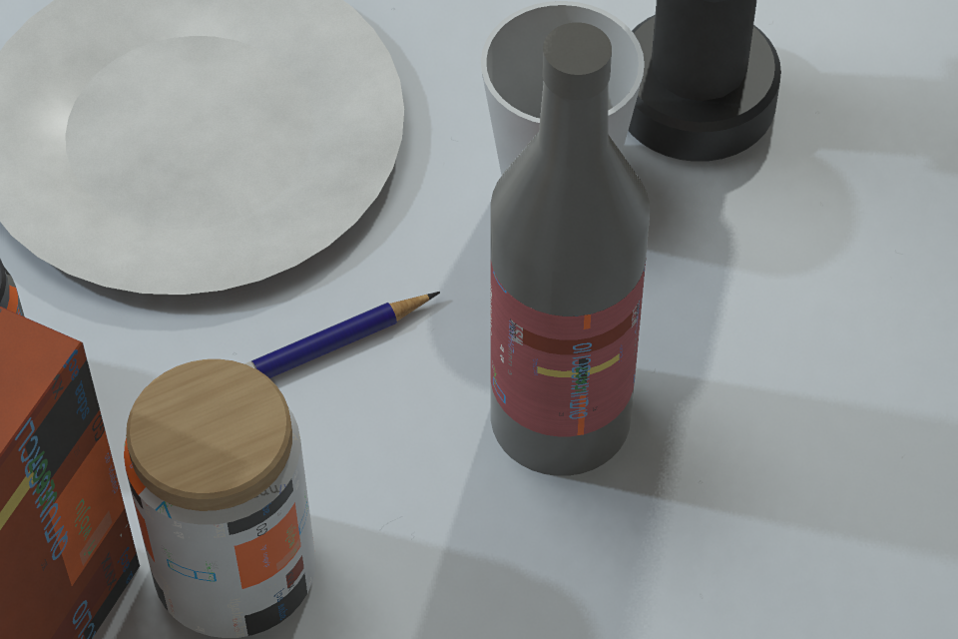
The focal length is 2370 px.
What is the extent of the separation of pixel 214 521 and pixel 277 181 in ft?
1.035

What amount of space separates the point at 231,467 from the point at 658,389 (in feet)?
0.944

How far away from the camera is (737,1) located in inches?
50.94

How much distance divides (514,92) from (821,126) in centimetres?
19.1

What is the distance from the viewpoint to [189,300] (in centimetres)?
132.3

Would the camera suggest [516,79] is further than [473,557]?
Yes

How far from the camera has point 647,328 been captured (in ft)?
4.300

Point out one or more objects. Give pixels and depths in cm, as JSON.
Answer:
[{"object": "jar", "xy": [221, 497], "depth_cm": 109.0}, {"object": "marker", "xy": [336, 335], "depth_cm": 129.4}]

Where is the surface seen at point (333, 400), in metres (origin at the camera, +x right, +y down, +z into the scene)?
(-0.079, 0.044, 1.285)

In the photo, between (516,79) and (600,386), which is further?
(516,79)

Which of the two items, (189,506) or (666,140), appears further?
(666,140)

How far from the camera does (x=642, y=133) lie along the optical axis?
1.372 m

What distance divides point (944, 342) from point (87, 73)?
1.724 ft

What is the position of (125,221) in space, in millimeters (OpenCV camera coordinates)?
(-202, -56, 1348)

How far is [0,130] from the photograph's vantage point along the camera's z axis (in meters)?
1.375

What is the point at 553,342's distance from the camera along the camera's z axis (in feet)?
3.786

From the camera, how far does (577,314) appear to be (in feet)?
3.715

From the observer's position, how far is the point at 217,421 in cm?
111.0
